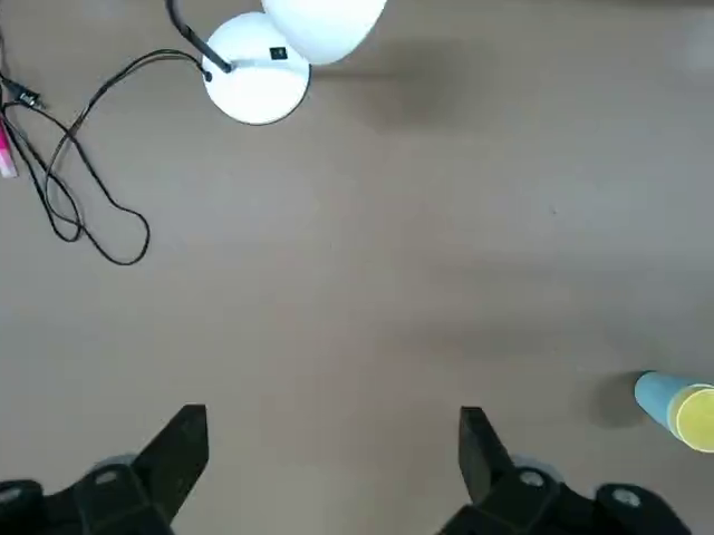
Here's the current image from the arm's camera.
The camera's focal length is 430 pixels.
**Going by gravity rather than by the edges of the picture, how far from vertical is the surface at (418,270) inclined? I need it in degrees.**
90°.

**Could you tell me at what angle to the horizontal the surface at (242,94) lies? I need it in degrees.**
12°.

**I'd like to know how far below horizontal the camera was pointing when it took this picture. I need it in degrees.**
85°.

